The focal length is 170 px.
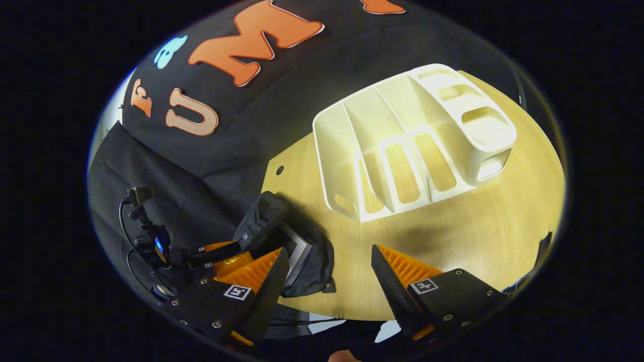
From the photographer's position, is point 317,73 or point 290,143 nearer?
point 317,73

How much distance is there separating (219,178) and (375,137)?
95.2cm

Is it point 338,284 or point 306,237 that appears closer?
point 338,284

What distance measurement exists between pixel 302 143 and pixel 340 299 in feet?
2.201

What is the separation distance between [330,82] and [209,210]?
1091mm

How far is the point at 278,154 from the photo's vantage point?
31.89 inches

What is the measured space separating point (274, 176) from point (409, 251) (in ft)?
2.151

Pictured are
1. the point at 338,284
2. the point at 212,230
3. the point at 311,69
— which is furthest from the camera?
the point at 212,230

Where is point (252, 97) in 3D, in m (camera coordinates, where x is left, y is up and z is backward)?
(0.250, 0.355, -0.453)

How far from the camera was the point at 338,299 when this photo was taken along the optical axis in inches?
10.91

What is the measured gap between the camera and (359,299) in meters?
0.249

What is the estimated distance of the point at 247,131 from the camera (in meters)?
0.620

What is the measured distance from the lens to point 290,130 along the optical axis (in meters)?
0.655

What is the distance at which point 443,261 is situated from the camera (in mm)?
191

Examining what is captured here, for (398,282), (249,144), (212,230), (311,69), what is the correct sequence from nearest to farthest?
(398,282) → (311,69) → (249,144) → (212,230)

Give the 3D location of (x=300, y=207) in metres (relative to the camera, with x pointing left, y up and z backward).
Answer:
(0.073, -0.083, -0.513)

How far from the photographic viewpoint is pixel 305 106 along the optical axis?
531mm

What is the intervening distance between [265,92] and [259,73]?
0.308 feet

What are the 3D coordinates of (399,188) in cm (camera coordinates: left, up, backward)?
(-16.4, -0.7, -32.2)

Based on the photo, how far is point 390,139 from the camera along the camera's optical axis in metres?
0.381

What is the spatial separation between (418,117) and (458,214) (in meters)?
0.263

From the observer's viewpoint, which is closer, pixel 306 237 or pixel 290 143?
pixel 306 237

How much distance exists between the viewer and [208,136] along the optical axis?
23.37 inches
